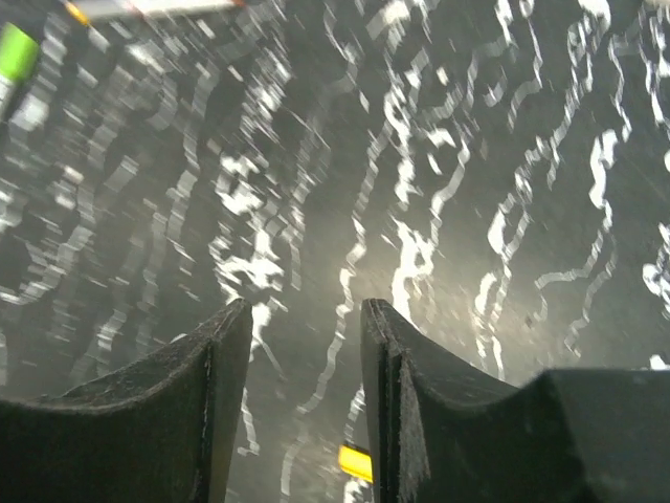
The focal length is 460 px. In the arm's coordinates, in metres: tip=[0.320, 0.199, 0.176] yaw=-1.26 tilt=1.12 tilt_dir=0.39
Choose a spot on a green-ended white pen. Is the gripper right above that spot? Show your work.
Green-ended white pen: at (10, 65)
Going straight down, the gripper lands at: (350, 338)
Error right in the image ≈ -0.267 m
Error up in the image ≈ 0.219 m
Image right, in the arm's axes = (cos(yaw), sin(yaw)) = (cos(-1.26), sin(-1.26)) = (0.306, -0.952)
Image up, in the arm's axes = (-sin(yaw), cos(yaw)) = (0.952, 0.306)
Move = error right × image right + error up × image up = -0.267 × (0.306, -0.952) + 0.219 × (0.952, 0.306) = (0.127, 0.321) m
Goal = tip + move = (0.320, 0.199) + (0.127, 0.321) = (0.447, 0.520) m
Length of the move = √(0.127² + 0.321²) = 0.345 m
Lined up (within 0.02 m)? 0.345 ≥ 0.02, so no
